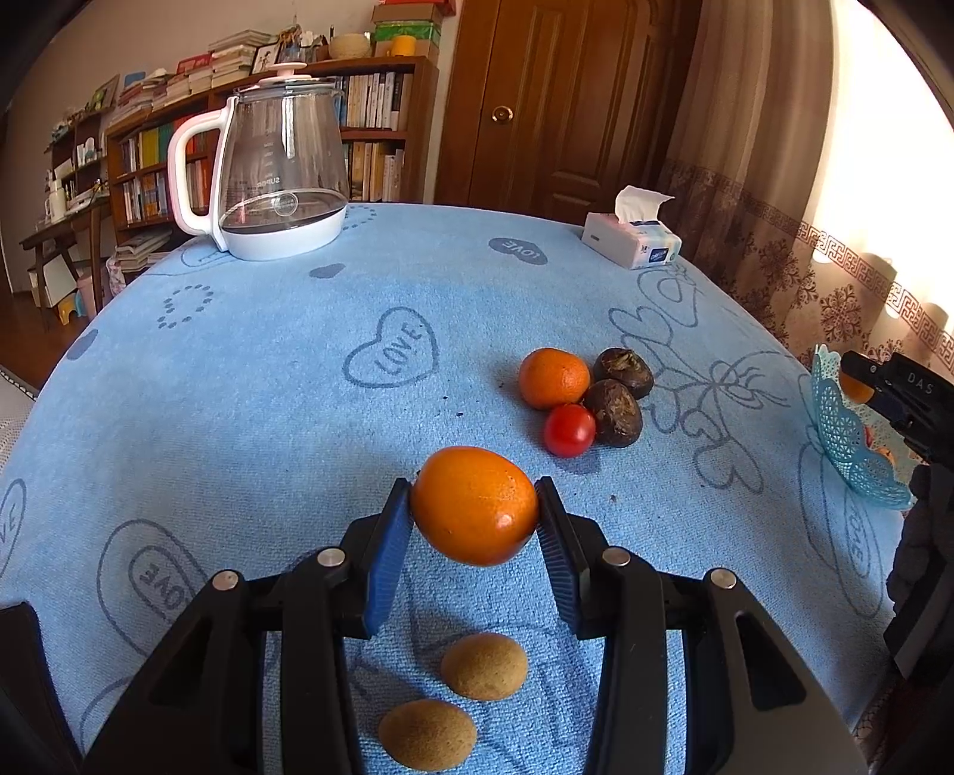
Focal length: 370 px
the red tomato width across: 2.7 centimetres
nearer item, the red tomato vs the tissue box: The red tomato
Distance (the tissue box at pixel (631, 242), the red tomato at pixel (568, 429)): 34.1 centimetres
